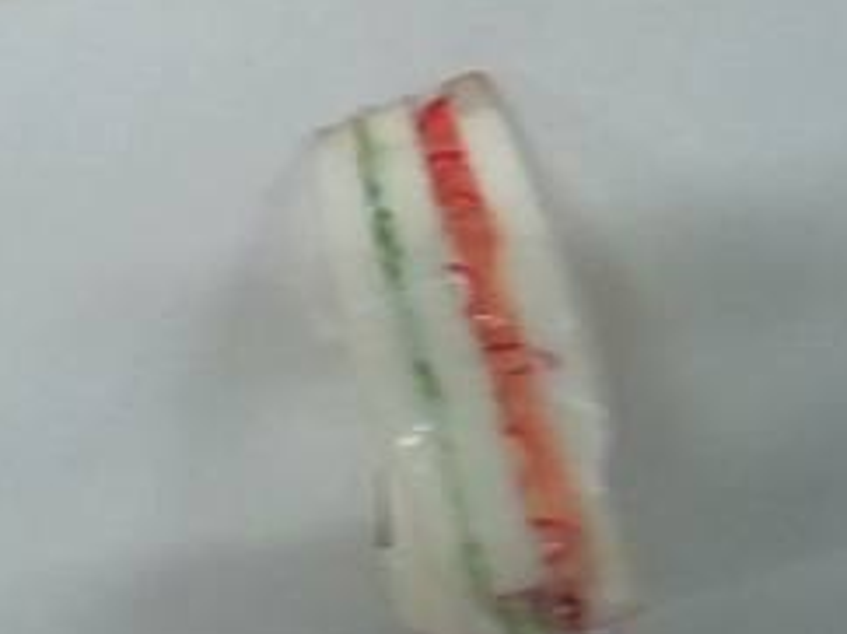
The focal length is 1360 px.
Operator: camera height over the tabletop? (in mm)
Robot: 361
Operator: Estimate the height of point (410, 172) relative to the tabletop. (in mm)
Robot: 18
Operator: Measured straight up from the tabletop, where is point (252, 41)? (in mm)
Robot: 0
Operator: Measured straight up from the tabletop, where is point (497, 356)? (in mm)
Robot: 63
